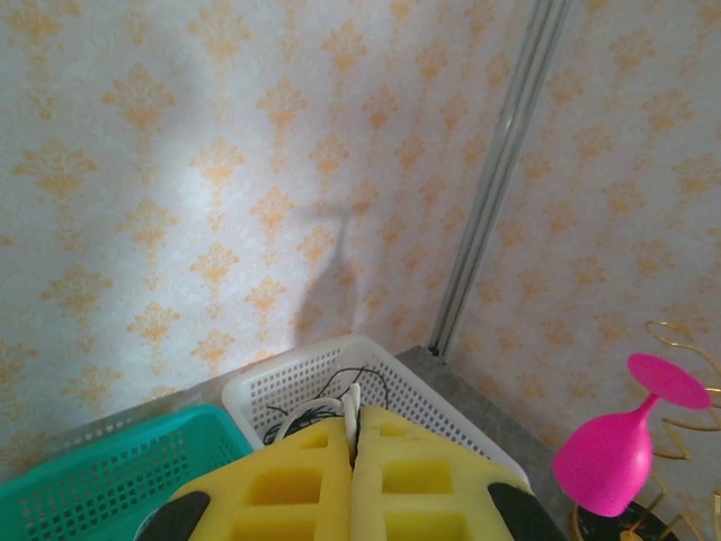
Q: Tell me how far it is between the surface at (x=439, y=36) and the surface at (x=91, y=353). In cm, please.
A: about 55.6 centimeters
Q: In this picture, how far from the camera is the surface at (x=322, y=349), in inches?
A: about 27.4 inches
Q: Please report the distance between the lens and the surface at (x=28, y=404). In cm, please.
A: about 45.6 centimeters
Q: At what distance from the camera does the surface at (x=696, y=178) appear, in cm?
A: about 56.2 centimeters
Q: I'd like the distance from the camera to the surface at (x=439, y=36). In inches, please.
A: about 22.0 inches
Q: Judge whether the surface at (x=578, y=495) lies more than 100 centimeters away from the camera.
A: no
